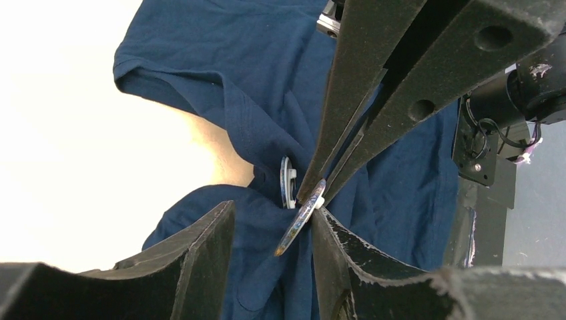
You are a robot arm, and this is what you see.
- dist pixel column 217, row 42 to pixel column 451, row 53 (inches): 10.7
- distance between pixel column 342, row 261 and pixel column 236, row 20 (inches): 12.2
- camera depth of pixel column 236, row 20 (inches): 12.5
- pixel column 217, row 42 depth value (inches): 12.0
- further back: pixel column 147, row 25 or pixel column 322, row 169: pixel column 147, row 25
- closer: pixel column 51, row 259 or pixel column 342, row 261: pixel column 342, row 261
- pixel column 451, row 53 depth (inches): 3.1
